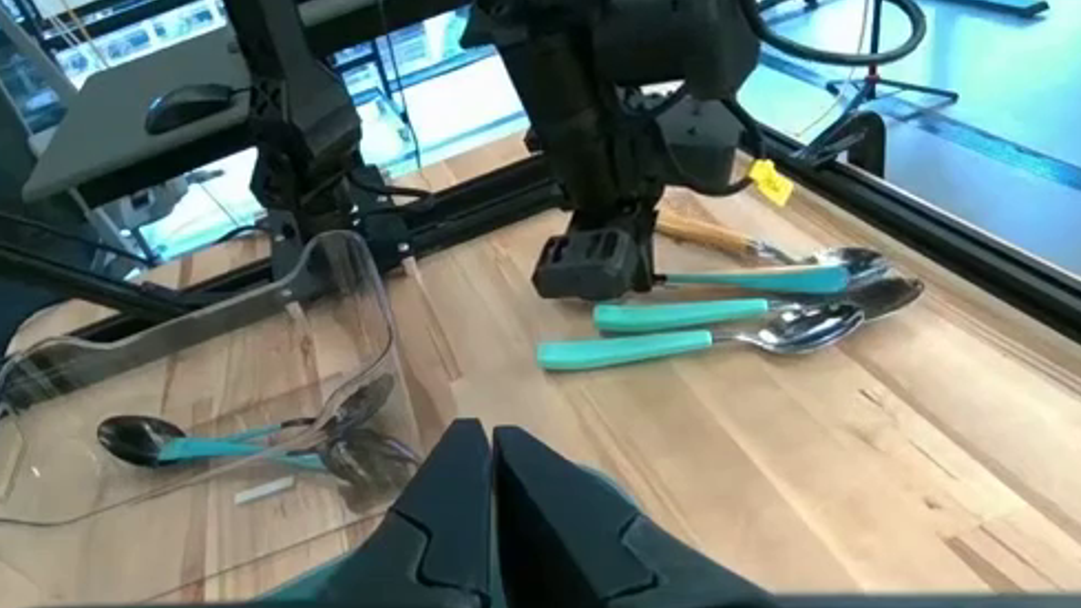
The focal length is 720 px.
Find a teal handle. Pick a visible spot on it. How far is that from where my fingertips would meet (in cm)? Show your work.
Where the fingertips would meet: pixel (505, 448), depth ≈ 10.9 cm
Teal handle: pixel (562, 357), depth ≈ 47.2 cm
Ahead = object depth - fingertip depth = 47.2 - 10.9 = 36.3 cm
Right of the fingertips ≈ 7.3 cm
Down from the fingertips ≈ 0.2 cm
Total distance = √(ahead² + right² + down²) = √(36.3² + 7.3² + 0.2²) = 37.0 cm
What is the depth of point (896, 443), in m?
0.362
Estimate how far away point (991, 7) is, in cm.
260.8
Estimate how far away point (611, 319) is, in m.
0.482
